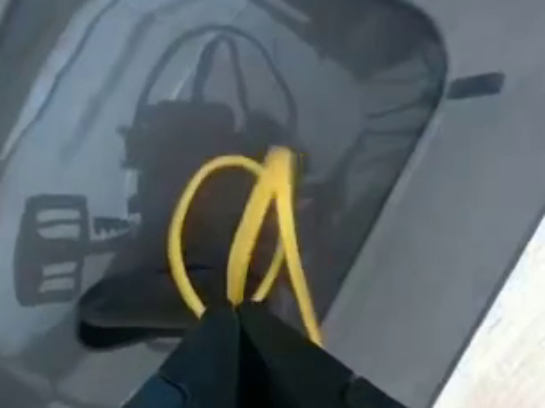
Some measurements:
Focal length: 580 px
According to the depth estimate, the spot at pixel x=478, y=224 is 18.0 cm from the camera.
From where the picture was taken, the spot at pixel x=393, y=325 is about 17.8 cm away.
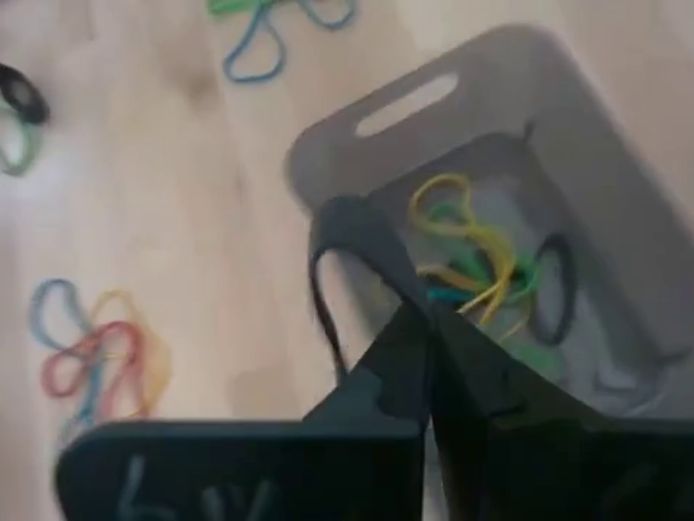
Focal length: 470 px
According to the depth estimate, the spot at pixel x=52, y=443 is 31.7 cm from the camera.
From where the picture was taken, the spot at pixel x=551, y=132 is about 26.5 cm away.
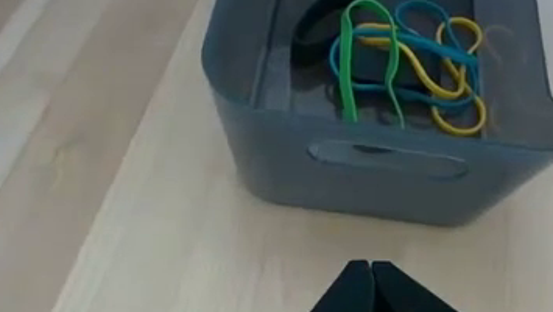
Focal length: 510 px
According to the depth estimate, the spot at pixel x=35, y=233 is 22.5 cm from the camera.
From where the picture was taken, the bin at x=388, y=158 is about 18.1 cm away.
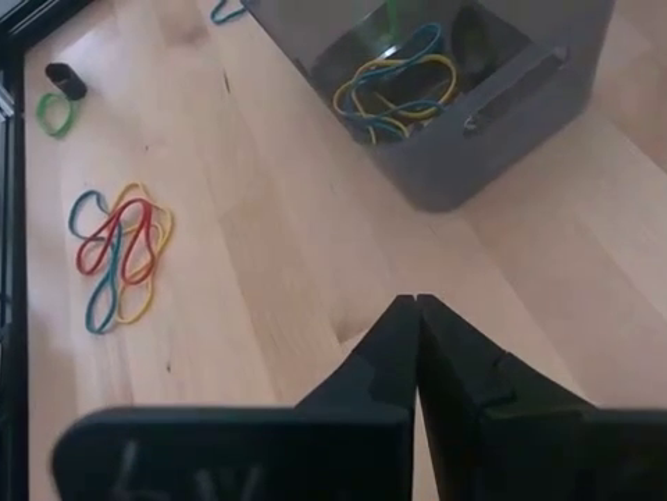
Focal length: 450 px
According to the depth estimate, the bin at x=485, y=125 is 20.1 cm from the camera.
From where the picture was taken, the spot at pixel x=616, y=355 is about 18.8 cm away.
